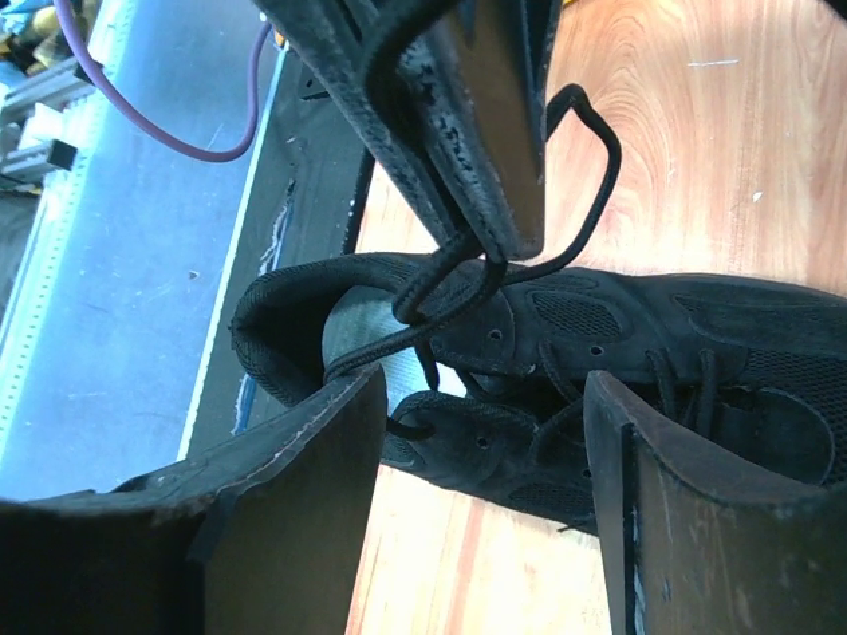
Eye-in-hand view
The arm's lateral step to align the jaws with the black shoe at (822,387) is 88 mm to the right.
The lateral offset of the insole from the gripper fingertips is 60 mm to the left.
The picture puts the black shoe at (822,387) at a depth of 149 mm.
